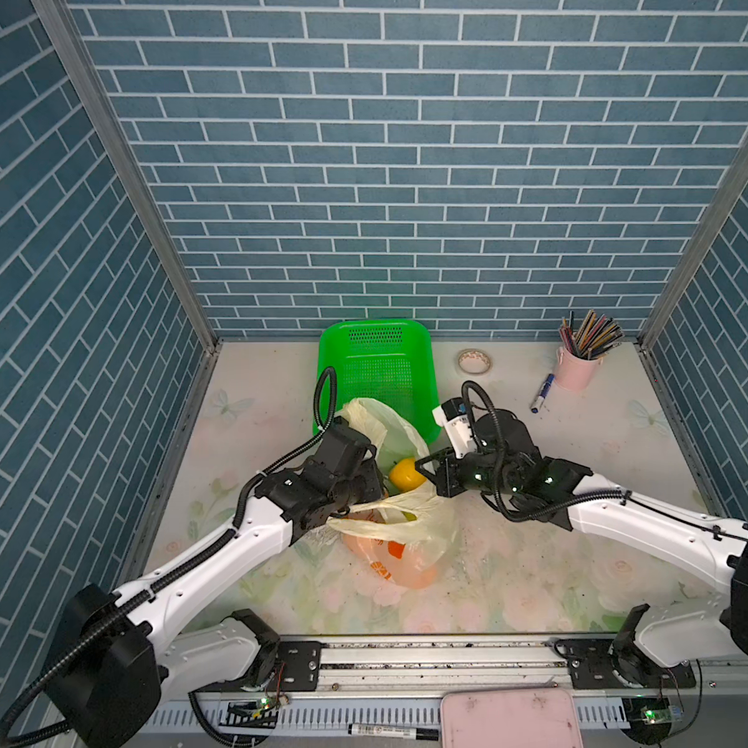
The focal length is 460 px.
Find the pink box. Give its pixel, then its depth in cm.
(461, 711), 69.2 cm
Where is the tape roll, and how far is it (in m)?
(475, 363), 1.185 m
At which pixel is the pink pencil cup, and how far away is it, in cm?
(574, 374), 109.9 cm
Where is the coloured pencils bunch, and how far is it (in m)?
(595, 335), 1.063 m
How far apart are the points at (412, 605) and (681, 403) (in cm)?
81.3
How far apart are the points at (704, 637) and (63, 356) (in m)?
0.99
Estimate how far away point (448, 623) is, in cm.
80.1
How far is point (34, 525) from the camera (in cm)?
68.5
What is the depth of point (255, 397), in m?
1.11
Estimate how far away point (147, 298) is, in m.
0.99
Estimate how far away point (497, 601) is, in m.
0.82
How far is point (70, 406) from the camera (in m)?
0.75
